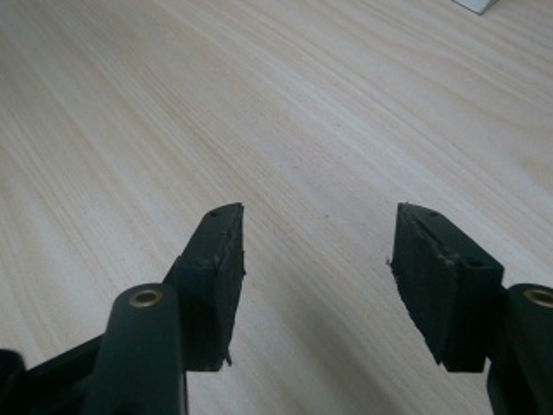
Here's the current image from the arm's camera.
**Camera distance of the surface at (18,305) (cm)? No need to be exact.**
16

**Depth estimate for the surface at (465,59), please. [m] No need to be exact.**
0.18

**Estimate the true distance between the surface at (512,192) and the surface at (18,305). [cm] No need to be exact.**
21

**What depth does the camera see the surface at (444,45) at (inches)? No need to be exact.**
7

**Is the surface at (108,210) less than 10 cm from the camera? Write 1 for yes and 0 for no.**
0

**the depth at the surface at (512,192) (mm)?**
153

